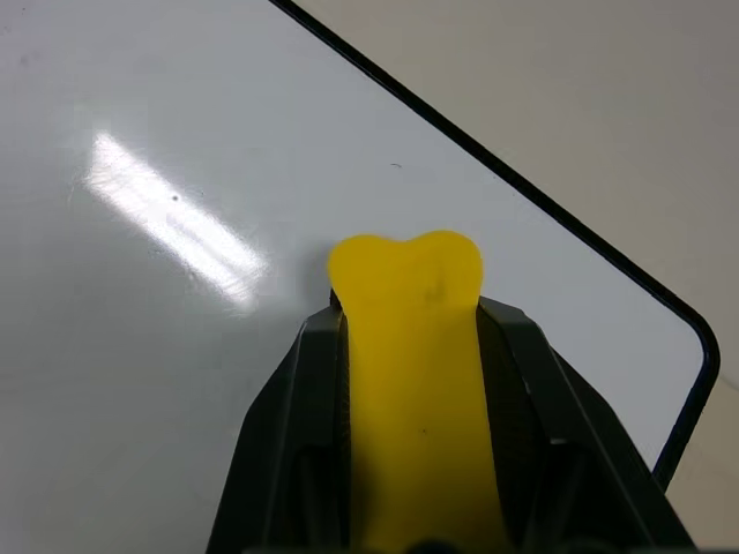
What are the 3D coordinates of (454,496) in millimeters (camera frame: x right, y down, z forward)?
(16, 38, 77)

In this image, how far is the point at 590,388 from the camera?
0.227ft

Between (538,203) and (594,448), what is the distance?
77mm

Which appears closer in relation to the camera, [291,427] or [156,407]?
[291,427]

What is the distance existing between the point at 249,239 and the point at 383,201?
35 mm

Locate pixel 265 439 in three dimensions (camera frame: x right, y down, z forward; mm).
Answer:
(-14, 23, 63)

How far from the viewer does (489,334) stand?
3.41 inches

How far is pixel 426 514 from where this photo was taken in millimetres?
76

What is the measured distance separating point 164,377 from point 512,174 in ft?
0.333

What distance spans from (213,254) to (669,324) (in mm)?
118

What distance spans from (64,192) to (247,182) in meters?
0.043

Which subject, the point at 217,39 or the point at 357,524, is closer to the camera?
the point at 357,524

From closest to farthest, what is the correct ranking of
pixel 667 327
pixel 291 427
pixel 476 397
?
pixel 291 427
pixel 476 397
pixel 667 327

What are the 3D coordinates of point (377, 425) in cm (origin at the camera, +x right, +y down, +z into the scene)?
(0.2, 2.7, 8.2)

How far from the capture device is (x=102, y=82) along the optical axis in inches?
4.53

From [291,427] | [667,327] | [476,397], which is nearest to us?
[291,427]

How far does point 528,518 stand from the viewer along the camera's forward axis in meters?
0.067

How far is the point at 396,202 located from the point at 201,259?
0.051m

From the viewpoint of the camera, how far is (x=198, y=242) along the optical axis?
0.109 metres

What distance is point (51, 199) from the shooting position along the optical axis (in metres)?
0.106

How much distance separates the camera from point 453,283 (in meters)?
0.096

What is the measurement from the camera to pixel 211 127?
0.117 meters

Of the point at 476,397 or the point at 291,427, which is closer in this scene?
the point at 291,427
